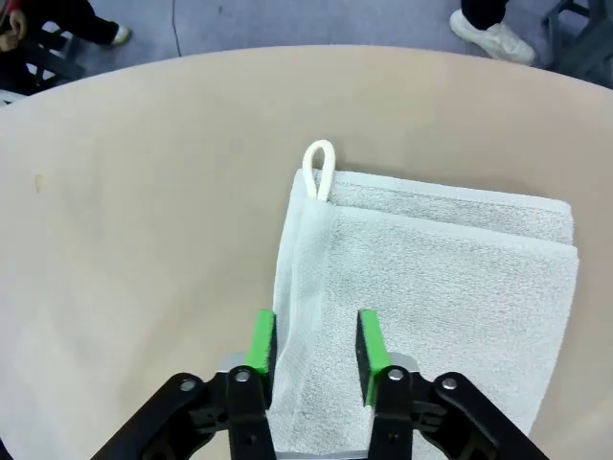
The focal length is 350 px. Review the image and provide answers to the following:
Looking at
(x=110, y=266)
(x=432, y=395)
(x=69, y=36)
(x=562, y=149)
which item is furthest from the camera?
(x=69, y=36)

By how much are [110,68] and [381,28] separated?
1.243 meters

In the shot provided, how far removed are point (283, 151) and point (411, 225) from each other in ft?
0.295

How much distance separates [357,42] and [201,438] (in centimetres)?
122.5

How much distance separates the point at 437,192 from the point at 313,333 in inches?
4.51

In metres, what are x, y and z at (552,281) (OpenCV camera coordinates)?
(0.148, 0.026, 0.173)

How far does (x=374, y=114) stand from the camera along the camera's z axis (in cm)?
19.7

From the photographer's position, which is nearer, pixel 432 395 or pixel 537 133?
pixel 432 395

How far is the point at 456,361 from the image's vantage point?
19.1 centimetres

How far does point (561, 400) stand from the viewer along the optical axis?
17.2cm

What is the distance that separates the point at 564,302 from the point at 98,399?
0.402 m

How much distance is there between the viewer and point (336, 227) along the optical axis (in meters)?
0.205

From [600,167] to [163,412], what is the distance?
0.846ft

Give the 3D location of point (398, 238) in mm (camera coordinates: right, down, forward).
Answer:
(53, 0, 196)

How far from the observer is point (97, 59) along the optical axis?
4.461 feet

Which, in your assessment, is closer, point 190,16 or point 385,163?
point 385,163

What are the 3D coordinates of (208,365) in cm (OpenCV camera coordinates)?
(-7.3, 9.3, 23.6)

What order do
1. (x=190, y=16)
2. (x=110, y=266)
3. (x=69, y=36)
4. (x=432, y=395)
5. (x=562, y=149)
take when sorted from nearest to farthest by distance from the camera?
(x=432, y=395) → (x=562, y=149) → (x=110, y=266) → (x=190, y=16) → (x=69, y=36)

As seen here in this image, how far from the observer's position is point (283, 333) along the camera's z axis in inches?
8.60

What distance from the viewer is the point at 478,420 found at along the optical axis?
7.8cm

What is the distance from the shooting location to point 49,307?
286 mm

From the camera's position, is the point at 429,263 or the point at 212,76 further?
the point at 212,76

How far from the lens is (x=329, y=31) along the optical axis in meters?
1.075
